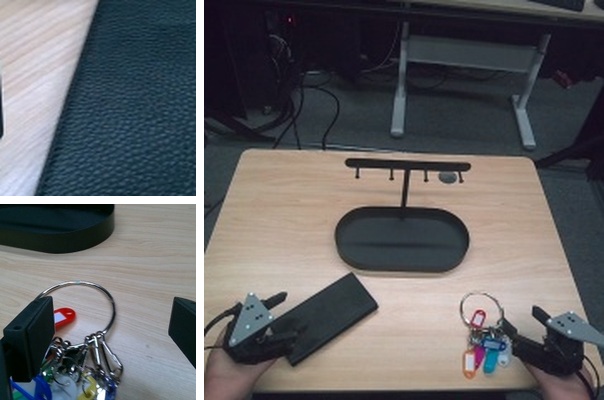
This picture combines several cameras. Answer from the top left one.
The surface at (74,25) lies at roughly twenty-two centimetres from the camera.
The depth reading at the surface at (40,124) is eighteen centimetres.
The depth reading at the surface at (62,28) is twenty-two centimetres.
